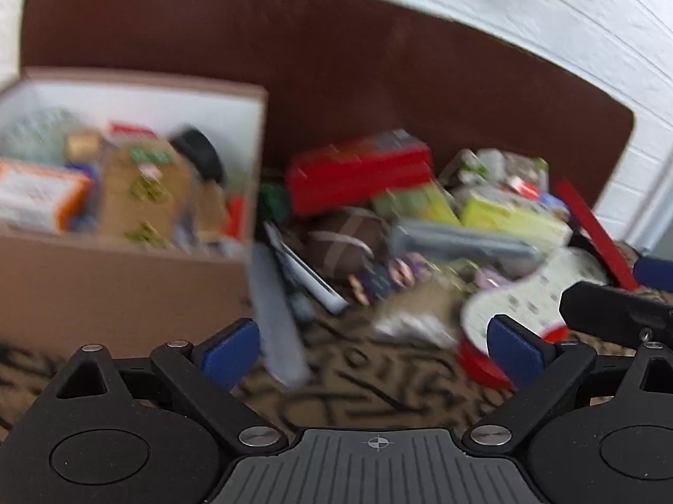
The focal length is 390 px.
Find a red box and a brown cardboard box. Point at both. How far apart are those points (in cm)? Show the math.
Red box: at (328, 177), depth: about 36.5 cm
Brown cardboard box: at (49, 294), depth: about 16.2 cm
Offset across the image: about 16.2 cm
Depth offset = 36.5 - 16.2 = 20.3 cm
Distance = sqrt(offset across the image^2 + depth offset^2) = sqrt(16.2^2 + 20.3^2) = 26.0 cm
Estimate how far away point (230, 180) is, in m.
0.401
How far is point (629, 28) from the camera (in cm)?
45.2
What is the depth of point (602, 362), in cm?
8.5
